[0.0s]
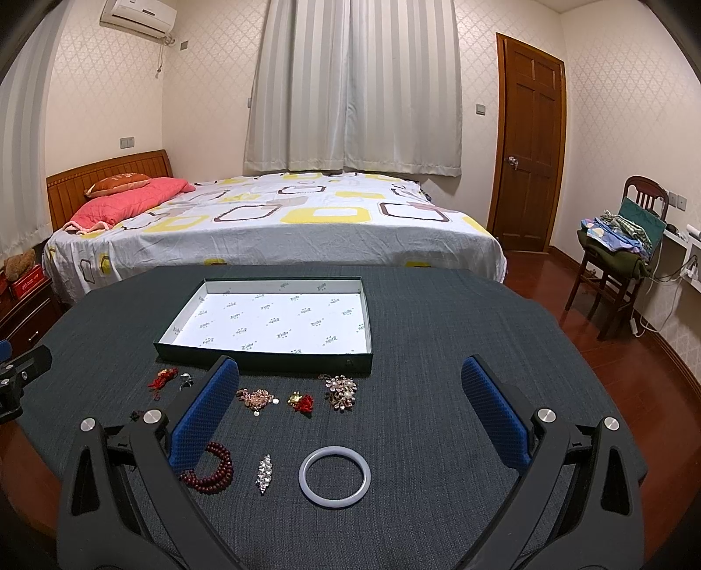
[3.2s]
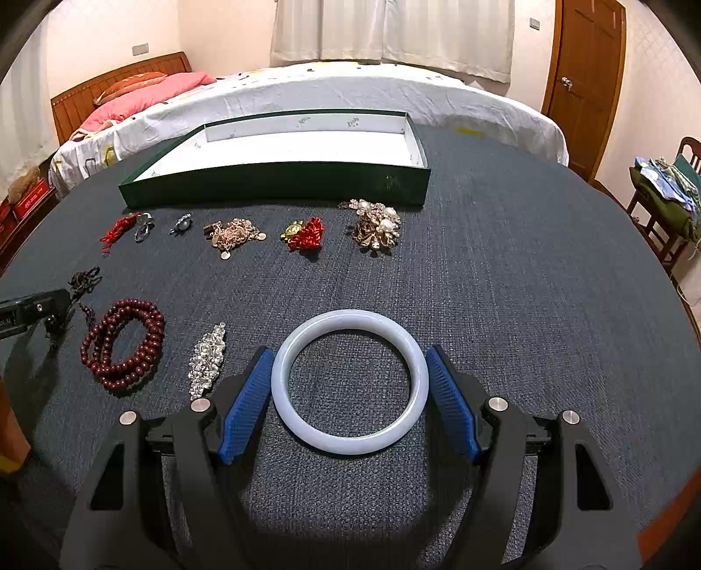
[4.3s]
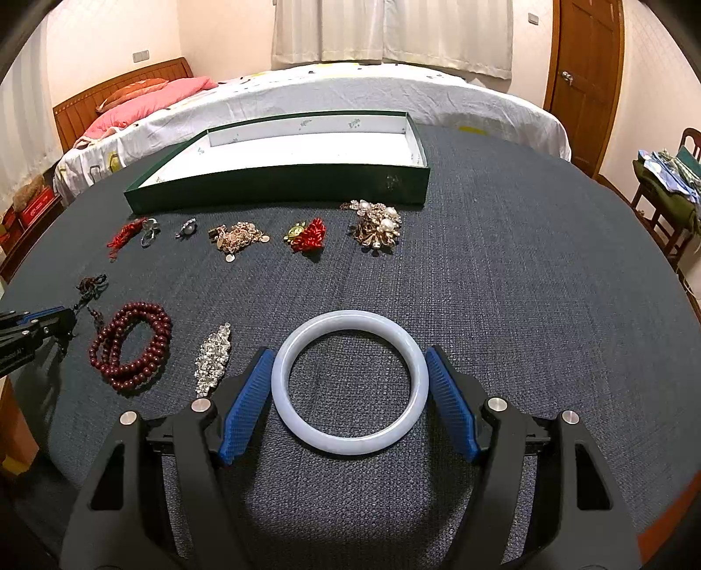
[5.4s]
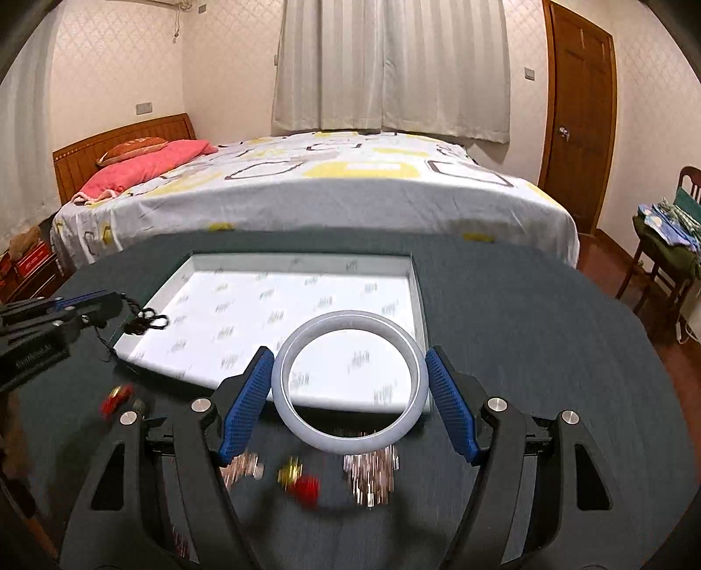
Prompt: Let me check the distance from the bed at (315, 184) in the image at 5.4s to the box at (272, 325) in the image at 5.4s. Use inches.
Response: 13.5 inches

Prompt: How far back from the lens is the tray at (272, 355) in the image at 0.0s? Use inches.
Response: 12.7 inches

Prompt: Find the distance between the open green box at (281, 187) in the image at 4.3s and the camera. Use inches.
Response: 8.2 inches

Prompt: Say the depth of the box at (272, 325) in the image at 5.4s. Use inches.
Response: 11.0 inches

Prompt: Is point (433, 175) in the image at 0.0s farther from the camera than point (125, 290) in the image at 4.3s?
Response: yes

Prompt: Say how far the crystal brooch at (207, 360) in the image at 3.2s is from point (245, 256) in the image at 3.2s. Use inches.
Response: 3.1 inches

